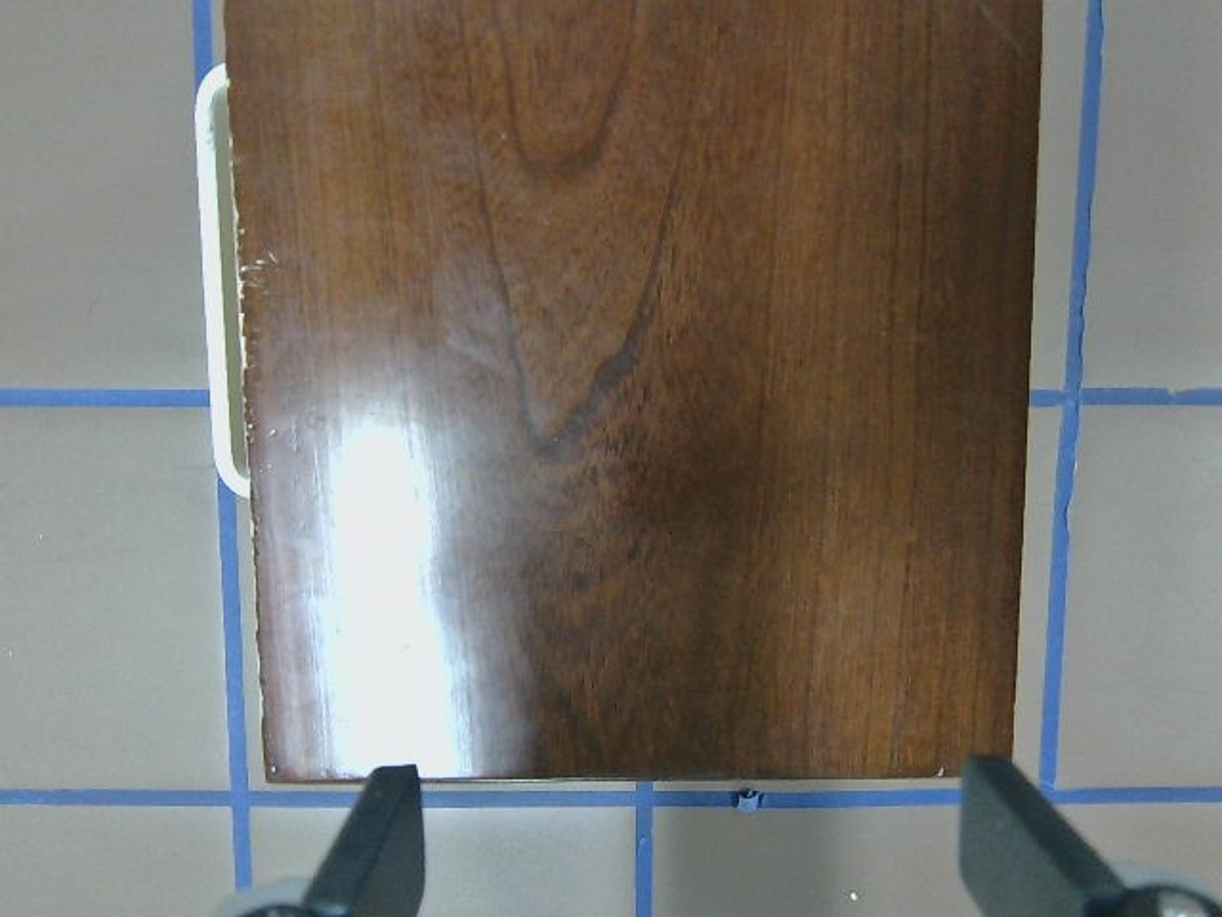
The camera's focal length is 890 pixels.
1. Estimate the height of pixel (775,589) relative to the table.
0.000 m.
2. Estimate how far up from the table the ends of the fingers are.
0.137 m.
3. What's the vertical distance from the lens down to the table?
0.290 m.
